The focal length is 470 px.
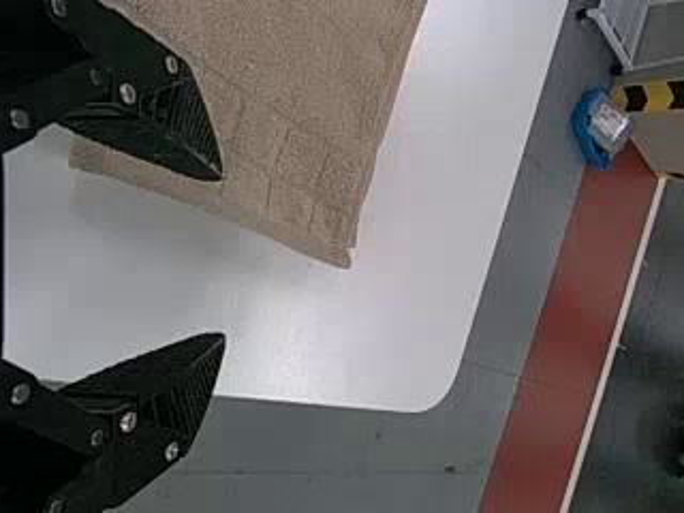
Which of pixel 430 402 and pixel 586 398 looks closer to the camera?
pixel 430 402

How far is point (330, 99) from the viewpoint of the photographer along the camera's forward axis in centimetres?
27.3

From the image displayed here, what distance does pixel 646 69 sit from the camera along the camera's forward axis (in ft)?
6.27

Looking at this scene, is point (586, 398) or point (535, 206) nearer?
point (535, 206)

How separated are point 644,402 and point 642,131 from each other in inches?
76.97

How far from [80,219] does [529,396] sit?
7.097 ft

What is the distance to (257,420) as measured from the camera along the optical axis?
4.078 feet

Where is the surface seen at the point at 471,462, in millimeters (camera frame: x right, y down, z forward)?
(529, 842, 1842)

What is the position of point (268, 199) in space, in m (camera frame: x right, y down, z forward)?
(-0.039, -0.031, 0.256)

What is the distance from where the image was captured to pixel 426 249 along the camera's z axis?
14.03 inches

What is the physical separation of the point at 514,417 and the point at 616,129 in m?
1.34

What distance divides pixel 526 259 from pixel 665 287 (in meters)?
1.79

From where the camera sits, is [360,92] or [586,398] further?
[586,398]

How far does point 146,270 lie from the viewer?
0.802ft

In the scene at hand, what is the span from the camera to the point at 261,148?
0.25 metres

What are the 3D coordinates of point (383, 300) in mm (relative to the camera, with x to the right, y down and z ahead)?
(31, 32, 339)

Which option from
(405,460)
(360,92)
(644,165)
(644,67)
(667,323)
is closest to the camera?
(360,92)

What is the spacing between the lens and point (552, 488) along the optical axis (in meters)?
2.34

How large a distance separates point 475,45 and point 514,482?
7.290 ft

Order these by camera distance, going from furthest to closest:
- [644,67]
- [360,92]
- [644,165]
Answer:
[644,165], [644,67], [360,92]

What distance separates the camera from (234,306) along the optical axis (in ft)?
0.90

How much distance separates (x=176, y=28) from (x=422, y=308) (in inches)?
9.72

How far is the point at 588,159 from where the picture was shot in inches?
77.62
